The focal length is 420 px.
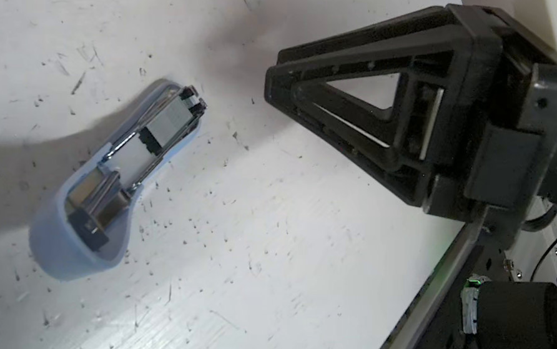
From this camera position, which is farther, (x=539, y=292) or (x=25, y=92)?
(x=539, y=292)

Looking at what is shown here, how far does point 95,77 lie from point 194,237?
82 millimetres

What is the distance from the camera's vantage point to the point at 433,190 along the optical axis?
17.2 cm

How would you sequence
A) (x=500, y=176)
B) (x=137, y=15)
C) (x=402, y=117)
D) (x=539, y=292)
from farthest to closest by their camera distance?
(x=539, y=292), (x=137, y=15), (x=402, y=117), (x=500, y=176)

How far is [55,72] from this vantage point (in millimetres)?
163

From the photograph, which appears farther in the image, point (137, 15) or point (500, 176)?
point (137, 15)

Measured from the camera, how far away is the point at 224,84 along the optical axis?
22.9cm

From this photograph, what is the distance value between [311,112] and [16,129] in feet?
0.391

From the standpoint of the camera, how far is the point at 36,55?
0.159 m

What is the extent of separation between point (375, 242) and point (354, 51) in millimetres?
174

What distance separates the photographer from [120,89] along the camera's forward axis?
0.603ft

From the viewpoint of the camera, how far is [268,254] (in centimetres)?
23.6

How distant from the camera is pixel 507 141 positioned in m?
0.146

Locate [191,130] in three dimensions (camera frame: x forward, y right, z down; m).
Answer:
(0.201, -0.043, -0.021)

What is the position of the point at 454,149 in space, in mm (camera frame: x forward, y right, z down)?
(165, 66, -10)

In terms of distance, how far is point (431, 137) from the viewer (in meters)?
0.165

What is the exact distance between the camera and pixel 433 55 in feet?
0.519

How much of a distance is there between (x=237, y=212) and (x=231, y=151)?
1.21 inches

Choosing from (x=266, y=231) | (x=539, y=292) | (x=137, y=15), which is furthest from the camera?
(x=539, y=292)

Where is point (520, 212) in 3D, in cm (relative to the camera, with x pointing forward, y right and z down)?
(15.5, 8.3, 1.1)

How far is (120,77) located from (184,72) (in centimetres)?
3.6

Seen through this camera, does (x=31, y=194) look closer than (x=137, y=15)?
Yes
